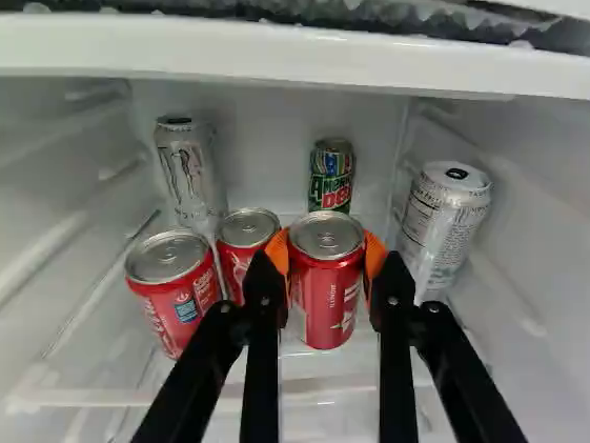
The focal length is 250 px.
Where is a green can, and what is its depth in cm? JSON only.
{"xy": [331, 180], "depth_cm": 34.7}
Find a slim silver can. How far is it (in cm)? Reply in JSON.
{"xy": [189, 169], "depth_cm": 28.8}
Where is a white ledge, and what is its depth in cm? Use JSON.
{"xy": [297, 48], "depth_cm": 8.5}
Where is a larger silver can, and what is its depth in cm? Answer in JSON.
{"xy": [441, 217], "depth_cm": 21.1}
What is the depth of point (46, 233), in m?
0.209
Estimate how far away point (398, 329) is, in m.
0.113
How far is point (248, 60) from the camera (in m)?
0.086
